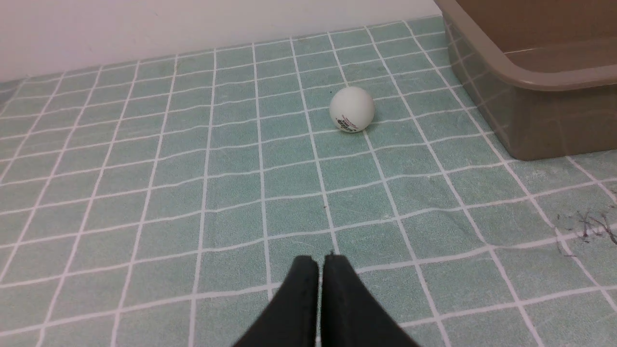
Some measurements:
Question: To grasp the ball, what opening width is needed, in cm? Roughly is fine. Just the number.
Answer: 4

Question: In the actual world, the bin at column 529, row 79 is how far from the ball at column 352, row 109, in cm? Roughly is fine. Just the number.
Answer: 14

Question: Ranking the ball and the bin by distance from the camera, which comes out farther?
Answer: ball

